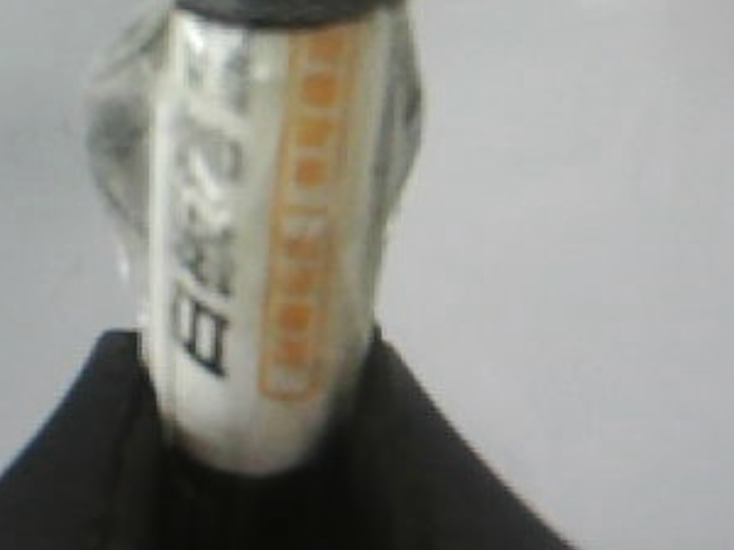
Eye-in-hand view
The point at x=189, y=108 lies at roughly 0.088 metres from the camera.
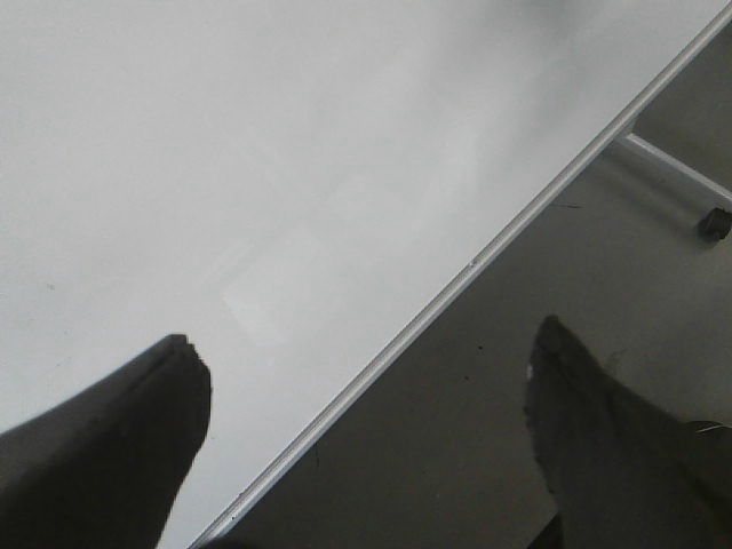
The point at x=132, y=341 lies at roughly 0.350 metres from the camera.
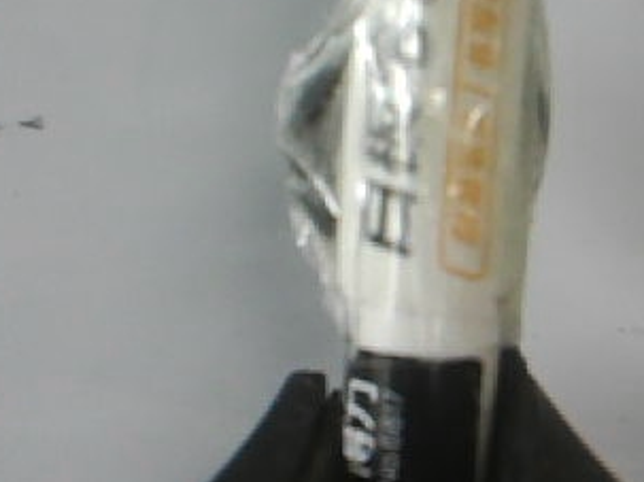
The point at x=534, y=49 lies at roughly 0.102 metres from the camera.
